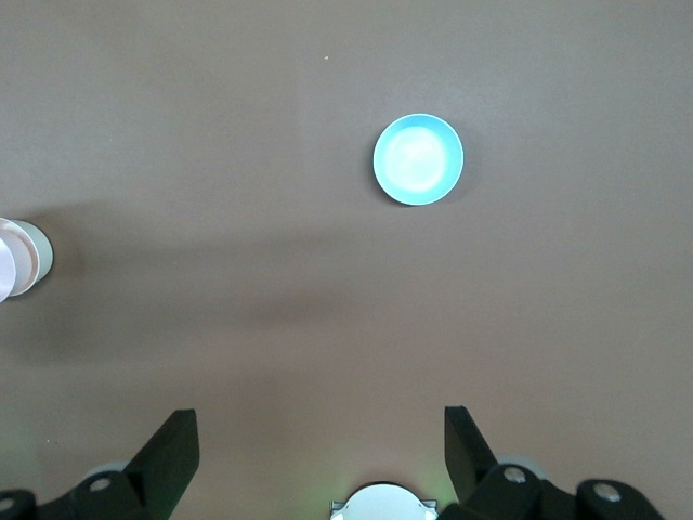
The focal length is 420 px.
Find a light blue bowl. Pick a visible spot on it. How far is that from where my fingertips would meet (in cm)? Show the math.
Where the fingertips would meet: pixel (321, 414), depth ≈ 16.4 cm
Light blue bowl: pixel (419, 154), depth ≈ 59.9 cm
Ahead = object depth - fingertip depth = 59.9 - 16.4 = 43.5 cm
Right of the fingertips ≈ 11.1 cm
Down from the fingertips ≈ -21.3 cm
Total distance = √(ahead² + right² + down²) = √(43.5² + 11.1² + (-21.3)²) = 49.7 cm
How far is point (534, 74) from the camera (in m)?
0.575
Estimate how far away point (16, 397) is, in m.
0.724
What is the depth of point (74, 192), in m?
0.640
